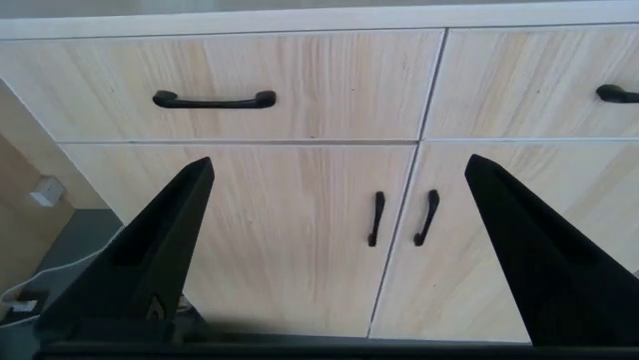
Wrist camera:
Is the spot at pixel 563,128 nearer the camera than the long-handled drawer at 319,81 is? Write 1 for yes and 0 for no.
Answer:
0
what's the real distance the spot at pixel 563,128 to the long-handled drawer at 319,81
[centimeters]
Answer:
My estimate is 31.0 cm.
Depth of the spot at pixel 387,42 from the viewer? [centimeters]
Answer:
The spot at pixel 387,42 sits about 31.1 cm away.
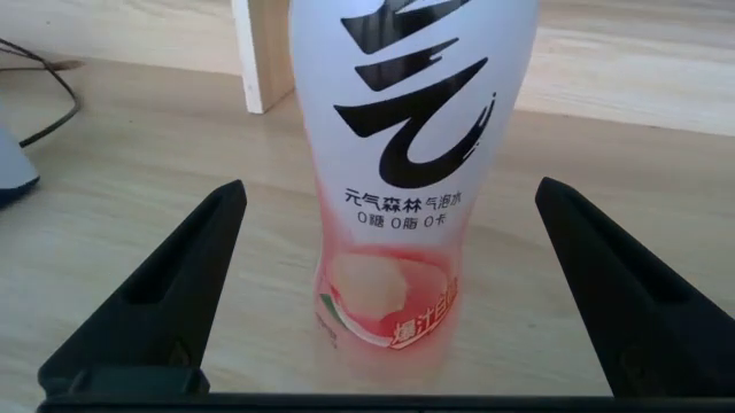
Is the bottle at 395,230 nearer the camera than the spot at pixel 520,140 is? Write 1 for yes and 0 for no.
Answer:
1
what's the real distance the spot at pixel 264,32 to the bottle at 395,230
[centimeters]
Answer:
My estimate is 35.1 cm.
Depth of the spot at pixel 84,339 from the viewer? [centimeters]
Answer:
The spot at pixel 84,339 sits about 6.9 cm away.
